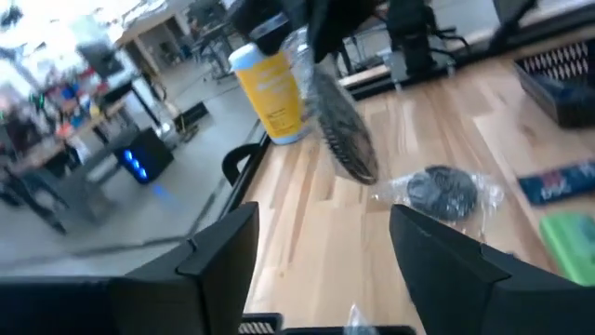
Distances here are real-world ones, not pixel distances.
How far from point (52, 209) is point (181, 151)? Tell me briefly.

Around 1.5 m.

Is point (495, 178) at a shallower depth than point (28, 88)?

Yes.

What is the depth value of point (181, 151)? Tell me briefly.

It's about 3.9 m away.

